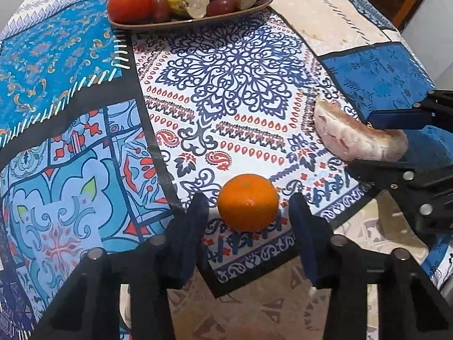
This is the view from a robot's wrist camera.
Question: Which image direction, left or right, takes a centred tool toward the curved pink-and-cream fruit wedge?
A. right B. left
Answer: A

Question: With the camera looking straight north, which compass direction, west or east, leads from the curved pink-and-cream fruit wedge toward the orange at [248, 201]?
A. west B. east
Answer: A

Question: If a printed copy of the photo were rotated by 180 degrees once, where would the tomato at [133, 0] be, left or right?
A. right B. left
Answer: A

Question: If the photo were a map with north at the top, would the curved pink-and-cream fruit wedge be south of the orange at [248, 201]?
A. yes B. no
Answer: B

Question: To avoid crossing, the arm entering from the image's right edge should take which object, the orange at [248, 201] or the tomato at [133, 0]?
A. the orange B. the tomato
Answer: A

